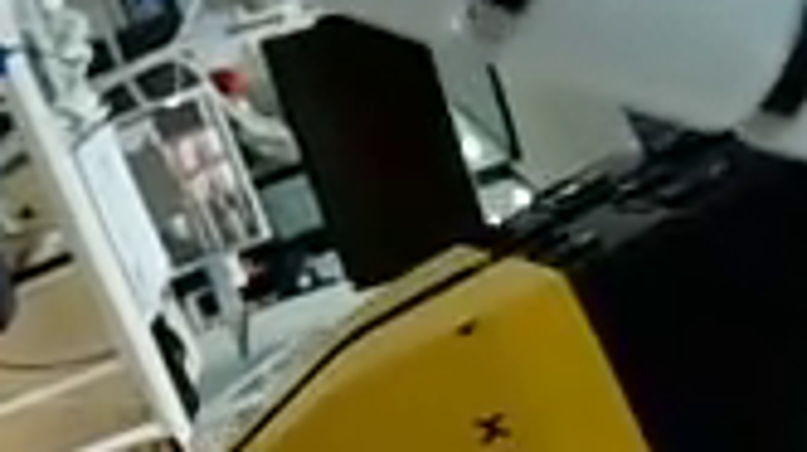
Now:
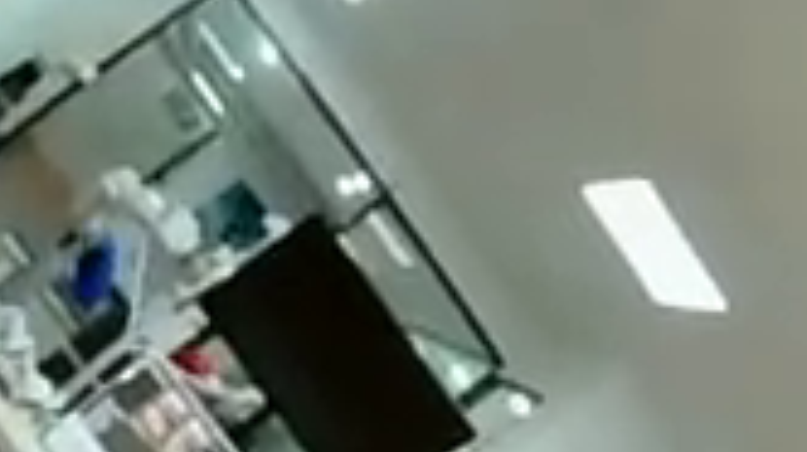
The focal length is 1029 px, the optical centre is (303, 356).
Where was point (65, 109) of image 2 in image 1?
out of view
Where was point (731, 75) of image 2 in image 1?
out of view
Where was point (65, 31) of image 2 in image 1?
out of view
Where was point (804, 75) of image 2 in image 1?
out of view
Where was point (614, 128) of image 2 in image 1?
out of view
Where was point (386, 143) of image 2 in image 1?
out of view
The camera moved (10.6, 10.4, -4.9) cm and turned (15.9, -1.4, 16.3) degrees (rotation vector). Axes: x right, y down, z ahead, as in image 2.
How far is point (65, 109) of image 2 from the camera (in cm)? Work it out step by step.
Match in image 1: out of view, so can't triangulate
Estimated depth ≈ 548.5 cm
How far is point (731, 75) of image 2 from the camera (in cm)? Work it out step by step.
Match in image 1: out of view, so can't triangulate
Estimated depth ≈ 251.1 cm
